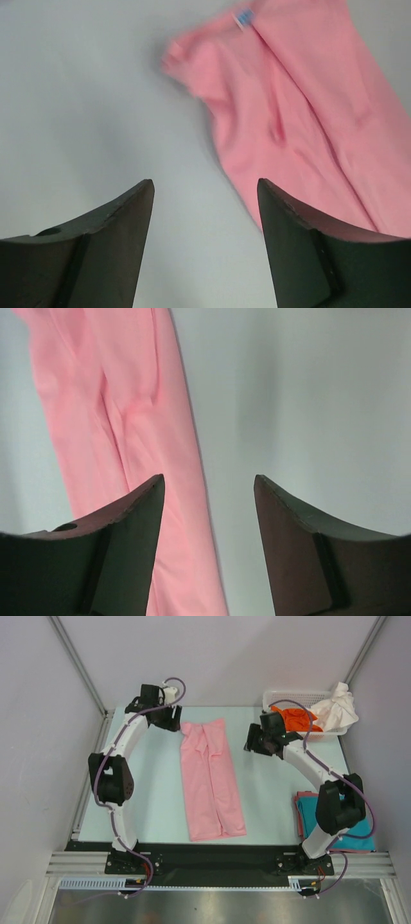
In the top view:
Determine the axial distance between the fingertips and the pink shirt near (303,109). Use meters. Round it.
0.15 meters
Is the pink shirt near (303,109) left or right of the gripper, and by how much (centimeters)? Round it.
12 centimeters to the right
